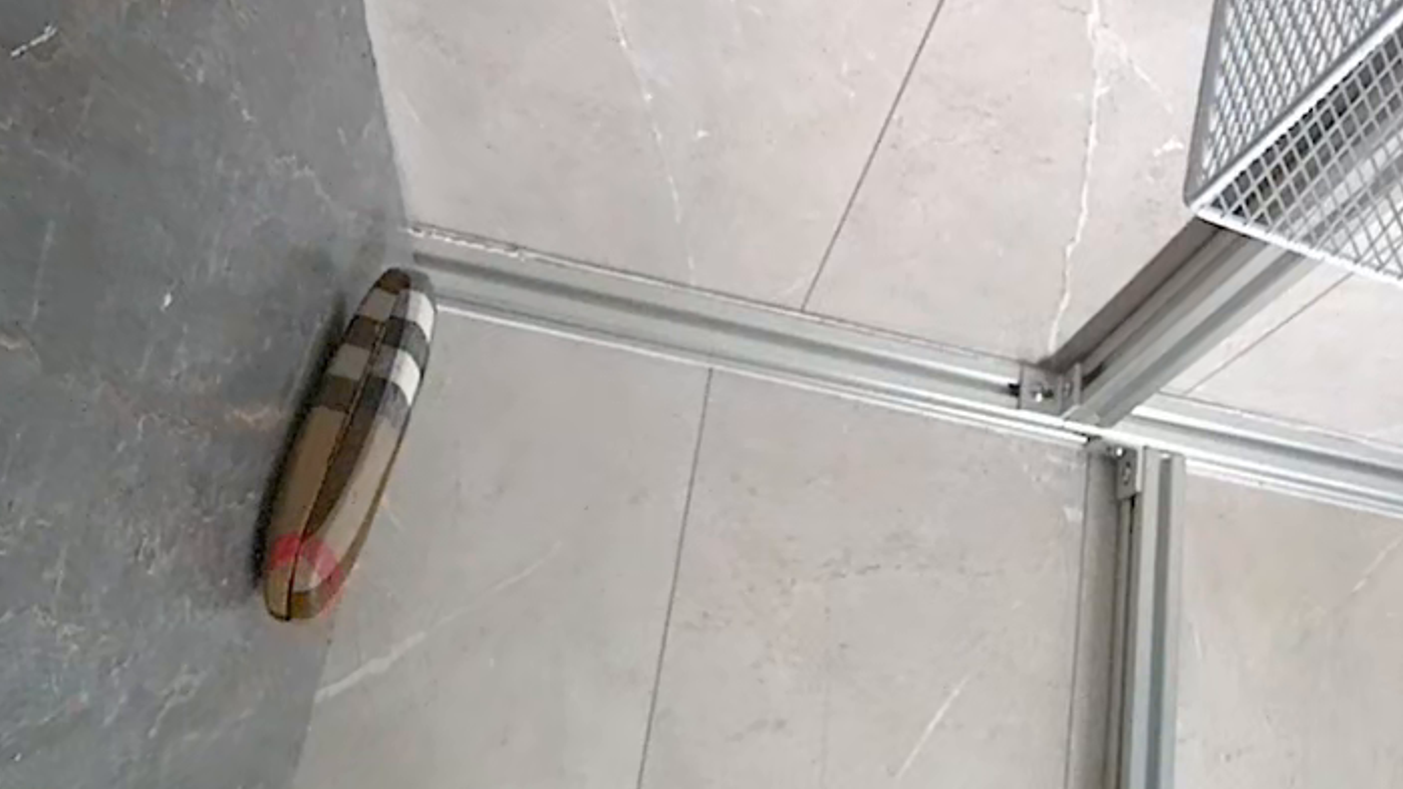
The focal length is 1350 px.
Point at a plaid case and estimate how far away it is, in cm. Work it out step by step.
Pixel: (340, 462)
Edges: (283, 617), (409, 269)
Size in the image = √((409 - 283)² + (617 - 269)²) = 370 px
Actual size ≈ 15.0 cm
Depth = focal length · actual size / size in the image = 1350 · 15.0 / 370 = 54.7 cm
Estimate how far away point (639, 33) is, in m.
0.588
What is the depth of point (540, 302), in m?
0.830
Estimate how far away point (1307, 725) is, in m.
0.851
